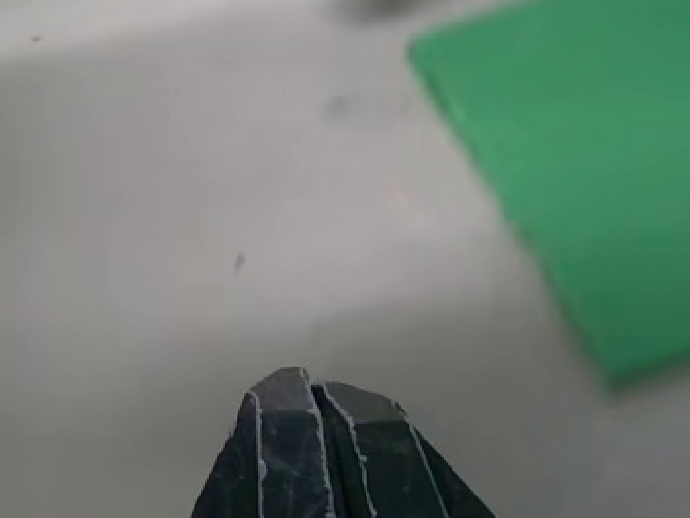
Q1. what's the real distance pixel (88, 298) to pixel (300, 513)
Don't use digits.
A1. Three inches.

Q2. Range to pixel (88, 298)? Don't use digits.
A2. Five inches.

Q3. Please report the distance between the lens and pixel (460, 503). Don't use digits.
A3. Three inches.

Q4. How far is pixel (153, 333) from where the picture was taken? Don't use digits.
A4. Five inches.

Q5. depth from camera for pixel (239, 446)
Don't use digits.
A5. Three inches.

Q6. distance pixel (18, 102) and pixel (153, 333)
Don't use digits.
A6. Three inches.

